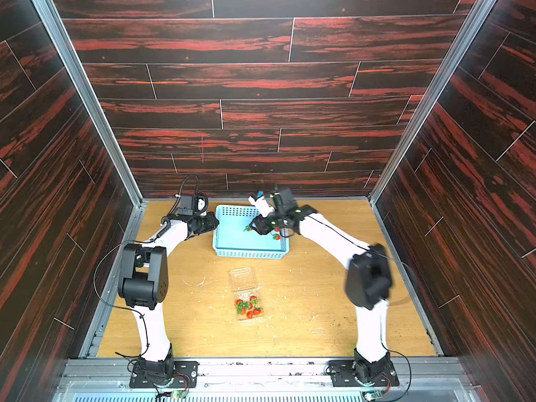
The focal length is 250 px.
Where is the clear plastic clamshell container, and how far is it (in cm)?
(250, 305), 87.6 cm
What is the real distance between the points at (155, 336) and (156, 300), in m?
0.13
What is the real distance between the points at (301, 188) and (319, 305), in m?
0.56
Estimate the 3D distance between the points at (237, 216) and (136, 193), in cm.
52.4
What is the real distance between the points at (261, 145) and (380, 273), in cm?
67.3
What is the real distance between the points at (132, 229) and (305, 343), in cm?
88.9
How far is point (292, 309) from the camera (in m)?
0.89
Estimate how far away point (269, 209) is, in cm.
82.8
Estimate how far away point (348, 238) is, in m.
0.58
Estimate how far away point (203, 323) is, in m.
0.86
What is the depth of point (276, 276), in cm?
96.2
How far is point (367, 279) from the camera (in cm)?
53.5
